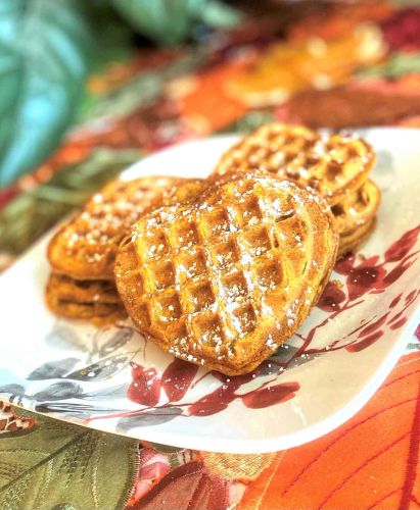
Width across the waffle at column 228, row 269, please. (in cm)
9.8 centimetres
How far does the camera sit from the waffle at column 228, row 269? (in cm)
39.8 centimetres
